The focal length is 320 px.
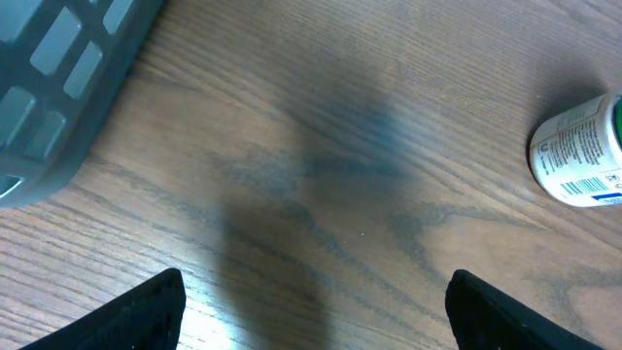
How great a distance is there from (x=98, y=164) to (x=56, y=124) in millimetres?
39

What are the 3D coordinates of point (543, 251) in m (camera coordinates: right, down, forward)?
(0.158, 0.052, 0.214)

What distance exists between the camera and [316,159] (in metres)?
0.201

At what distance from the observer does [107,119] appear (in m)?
0.186

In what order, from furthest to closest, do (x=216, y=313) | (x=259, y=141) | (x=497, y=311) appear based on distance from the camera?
(x=259, y=141)
(x=216, y=313)
(x=497, y=311)

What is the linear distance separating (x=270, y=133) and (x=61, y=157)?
11.2 cm

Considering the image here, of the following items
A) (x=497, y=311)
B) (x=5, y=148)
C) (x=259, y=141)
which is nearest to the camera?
(x=497, y=311)

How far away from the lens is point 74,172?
17.5 centimetres

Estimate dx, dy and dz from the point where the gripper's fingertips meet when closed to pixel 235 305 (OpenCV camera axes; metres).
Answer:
(-0.043, 0.040, 0.082)

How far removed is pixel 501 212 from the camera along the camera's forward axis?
0.703 ft

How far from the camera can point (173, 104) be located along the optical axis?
0.193m

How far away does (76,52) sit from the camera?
13.8cm

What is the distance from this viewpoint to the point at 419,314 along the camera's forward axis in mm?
192

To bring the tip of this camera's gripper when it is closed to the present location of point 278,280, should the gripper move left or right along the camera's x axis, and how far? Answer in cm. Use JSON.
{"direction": "left", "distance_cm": 1.9}

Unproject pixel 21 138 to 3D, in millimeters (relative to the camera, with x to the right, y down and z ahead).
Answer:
(-118, -15, 126)

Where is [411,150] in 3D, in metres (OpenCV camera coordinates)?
(0.066, -0.017, 0.212)

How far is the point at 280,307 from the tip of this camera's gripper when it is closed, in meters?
0.097

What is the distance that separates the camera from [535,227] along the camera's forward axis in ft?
0.709

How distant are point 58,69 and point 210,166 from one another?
0.084 meters

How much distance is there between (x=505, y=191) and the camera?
0.218 metres

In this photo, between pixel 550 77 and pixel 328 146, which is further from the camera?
pixel 550 77

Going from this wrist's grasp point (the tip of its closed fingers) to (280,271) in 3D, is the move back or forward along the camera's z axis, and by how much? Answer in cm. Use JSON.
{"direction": "forward", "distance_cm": 8.9}

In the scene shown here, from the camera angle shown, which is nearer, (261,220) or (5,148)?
(5,148)

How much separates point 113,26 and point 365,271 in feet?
0.627

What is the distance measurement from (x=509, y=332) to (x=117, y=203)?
190mm

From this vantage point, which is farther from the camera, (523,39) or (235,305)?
(523,39)

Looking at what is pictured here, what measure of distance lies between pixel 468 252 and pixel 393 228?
0.177 ft
